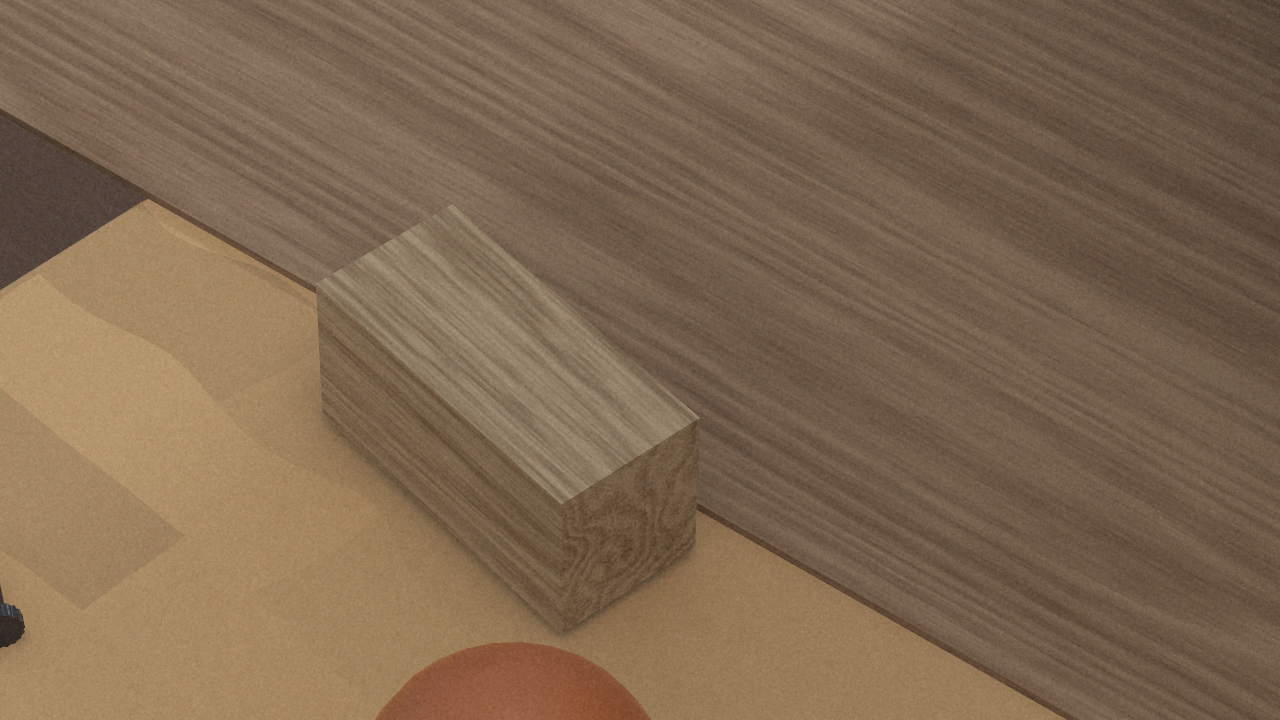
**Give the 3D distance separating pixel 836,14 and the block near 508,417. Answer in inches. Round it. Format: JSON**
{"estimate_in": 7}

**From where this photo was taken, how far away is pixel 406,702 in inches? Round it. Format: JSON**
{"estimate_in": 32}

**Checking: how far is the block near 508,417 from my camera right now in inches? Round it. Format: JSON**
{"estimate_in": 35}

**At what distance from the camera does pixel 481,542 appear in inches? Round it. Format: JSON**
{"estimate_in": 35}

